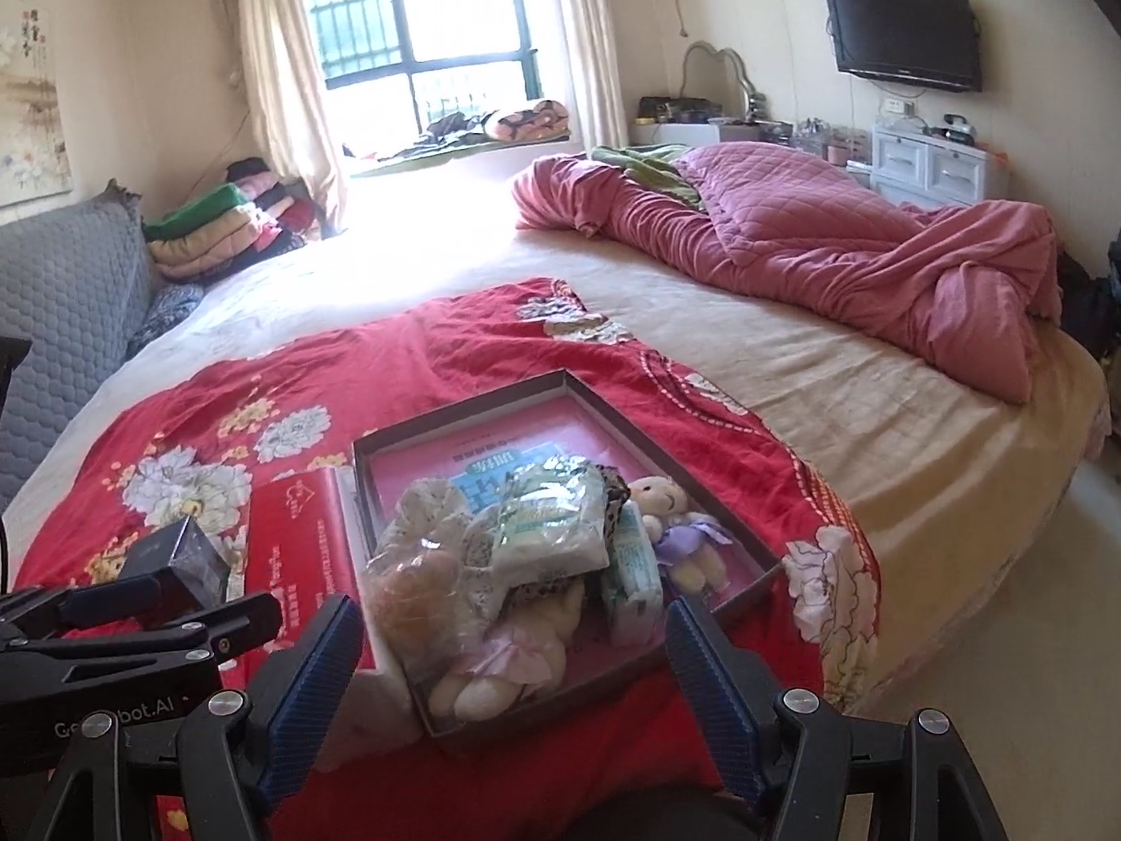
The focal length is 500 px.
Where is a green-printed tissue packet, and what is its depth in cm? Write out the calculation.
Position in the image: (552, 523)
Opposite edges: (497, 523), (603, 519)
Size in pixels = sqrt((603 - 497)**2 + (523 - 519)**2) = 106 px
Real size ~ 5.5 cm
Depth = focal length * real size / size in pixels = 500 * 5.5 / 106 = 25.9 cm
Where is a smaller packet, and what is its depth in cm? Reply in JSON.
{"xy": [632, 579], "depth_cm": 25.3}
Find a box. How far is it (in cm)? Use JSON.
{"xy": [475, 439], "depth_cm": 46.5}
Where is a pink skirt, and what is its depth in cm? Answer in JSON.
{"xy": [496, 651], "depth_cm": 23.7}
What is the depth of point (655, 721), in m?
0.241
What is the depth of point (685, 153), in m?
1.044
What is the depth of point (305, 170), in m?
2.141
